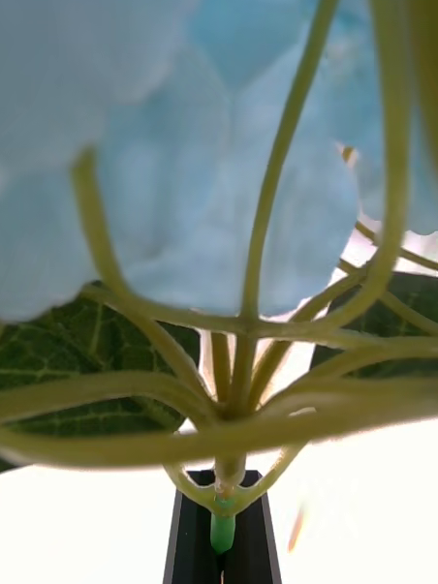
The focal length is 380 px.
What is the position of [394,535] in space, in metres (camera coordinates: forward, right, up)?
(0.187, 0.087, -0.120)

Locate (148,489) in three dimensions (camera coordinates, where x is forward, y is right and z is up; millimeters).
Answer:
(178, -33, -93)

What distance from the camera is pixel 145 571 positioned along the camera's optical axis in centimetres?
18.9

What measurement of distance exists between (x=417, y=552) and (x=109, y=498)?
15.5cm

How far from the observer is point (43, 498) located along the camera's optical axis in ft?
0.584

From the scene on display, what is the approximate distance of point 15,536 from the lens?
0.601 ft

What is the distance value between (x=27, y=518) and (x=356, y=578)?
6.55 inches

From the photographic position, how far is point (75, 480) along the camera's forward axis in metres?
0.176

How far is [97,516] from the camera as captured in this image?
0.594 ft

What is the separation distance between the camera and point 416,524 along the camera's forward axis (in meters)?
0.185

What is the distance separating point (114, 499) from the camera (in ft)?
0.586

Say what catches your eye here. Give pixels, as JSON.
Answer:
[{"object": "green stalk", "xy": [222, 524]}]

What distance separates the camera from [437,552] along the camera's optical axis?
18.9cm

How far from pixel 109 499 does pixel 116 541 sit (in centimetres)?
2.5
